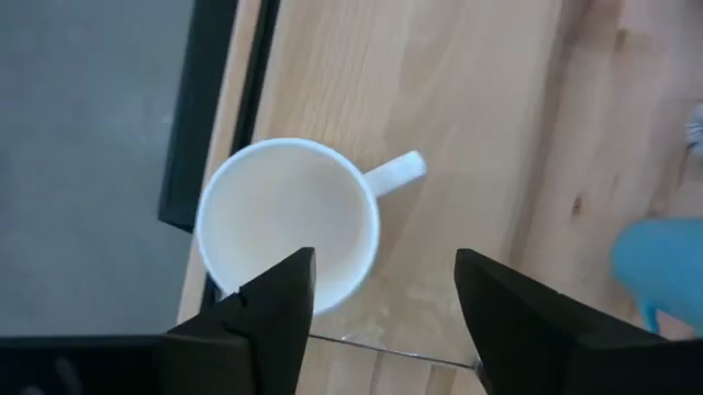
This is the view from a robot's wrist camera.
For alignment with the handle at (x=397, y=173), the direction of travel is right.
For alignment with the light blue cup, the direction of travel is right.
Seen from the camera, the light blue cup lies at a depth of 26 centimetres.
The z-distance from the camera to the handle at (x=397, y=173) is 18 centimetres.
